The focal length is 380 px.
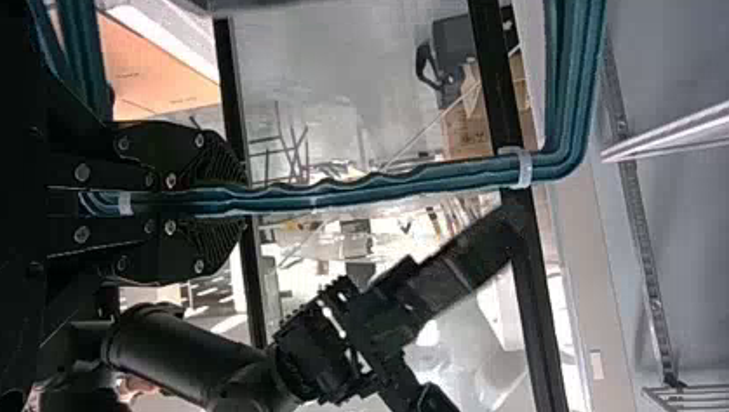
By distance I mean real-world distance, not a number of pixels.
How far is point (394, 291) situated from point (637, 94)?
42.7 centimetres

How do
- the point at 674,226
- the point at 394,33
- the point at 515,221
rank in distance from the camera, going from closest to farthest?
the point at 515,221, the point at 674,226, the point at 394,33

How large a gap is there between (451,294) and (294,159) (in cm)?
50.6

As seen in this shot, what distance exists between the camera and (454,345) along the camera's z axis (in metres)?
0.62

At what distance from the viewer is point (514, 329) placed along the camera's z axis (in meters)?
0.59

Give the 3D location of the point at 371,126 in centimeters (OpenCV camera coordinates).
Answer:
(1.3, -14.5, 68.1)

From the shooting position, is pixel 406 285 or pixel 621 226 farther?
pixel 621 226

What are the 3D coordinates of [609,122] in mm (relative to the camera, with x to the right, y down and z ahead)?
(312, -107, 477)

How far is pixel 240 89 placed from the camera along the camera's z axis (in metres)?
0.71

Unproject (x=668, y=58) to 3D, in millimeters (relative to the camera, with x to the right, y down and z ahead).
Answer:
(381, -185, 467)

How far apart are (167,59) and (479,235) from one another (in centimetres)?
101.7

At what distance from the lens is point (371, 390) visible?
0.34 metres

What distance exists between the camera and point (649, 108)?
1.543ft

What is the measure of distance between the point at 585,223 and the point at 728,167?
17.4 cm

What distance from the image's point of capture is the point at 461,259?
25.0cm

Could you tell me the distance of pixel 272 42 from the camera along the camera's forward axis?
72.0cm

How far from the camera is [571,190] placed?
0.48 meters

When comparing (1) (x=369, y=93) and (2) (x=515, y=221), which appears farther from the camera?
(1) (x=369, y=93)

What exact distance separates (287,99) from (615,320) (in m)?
0.62

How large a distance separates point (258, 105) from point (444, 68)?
35.0cm

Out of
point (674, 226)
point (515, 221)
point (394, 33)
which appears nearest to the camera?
point (515, 221)

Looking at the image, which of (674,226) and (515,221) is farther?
(674,226)

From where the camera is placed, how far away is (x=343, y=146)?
689 millimetres
